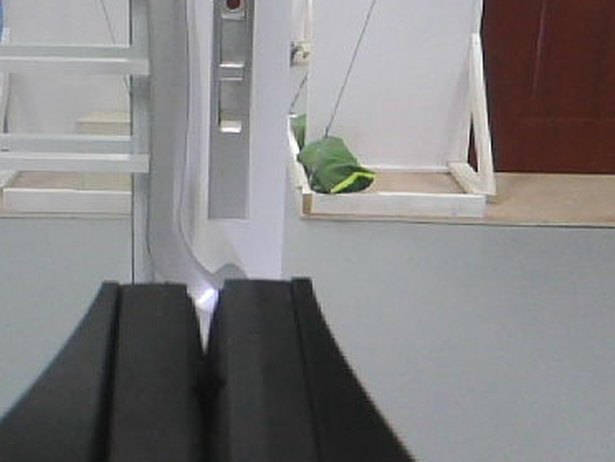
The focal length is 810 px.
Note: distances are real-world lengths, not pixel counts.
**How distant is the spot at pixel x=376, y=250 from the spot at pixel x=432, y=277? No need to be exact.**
19cm.

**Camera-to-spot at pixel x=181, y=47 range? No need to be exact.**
50cm.

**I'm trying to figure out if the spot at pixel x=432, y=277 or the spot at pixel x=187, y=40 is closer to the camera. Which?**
The spot at pixel x=187, y=40.

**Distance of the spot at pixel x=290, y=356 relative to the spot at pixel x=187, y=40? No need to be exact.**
42cm.

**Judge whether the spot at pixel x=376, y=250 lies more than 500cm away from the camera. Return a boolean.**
False

